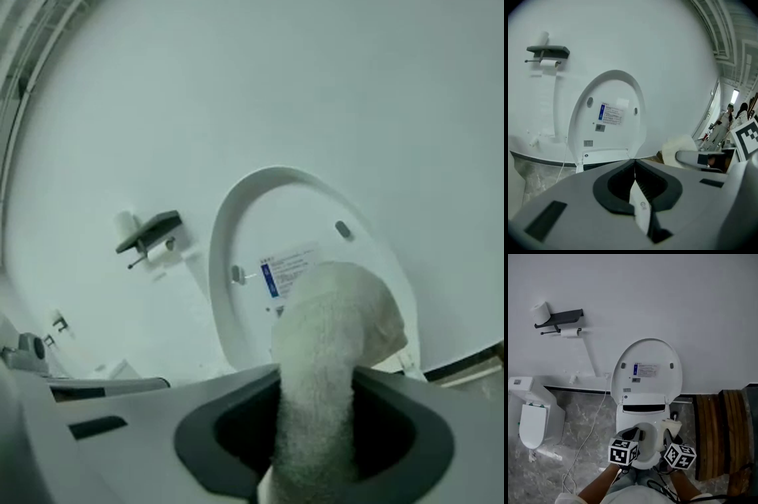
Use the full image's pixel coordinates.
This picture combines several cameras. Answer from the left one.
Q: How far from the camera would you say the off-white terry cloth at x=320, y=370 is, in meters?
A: 0.068
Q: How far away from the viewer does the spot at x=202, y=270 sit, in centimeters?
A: 74.5
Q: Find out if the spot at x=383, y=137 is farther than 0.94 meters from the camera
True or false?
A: false
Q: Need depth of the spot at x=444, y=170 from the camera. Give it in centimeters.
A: 37.4
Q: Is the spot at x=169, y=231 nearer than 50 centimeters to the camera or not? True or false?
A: false
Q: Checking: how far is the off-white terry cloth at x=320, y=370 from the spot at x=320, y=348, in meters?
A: 0.009
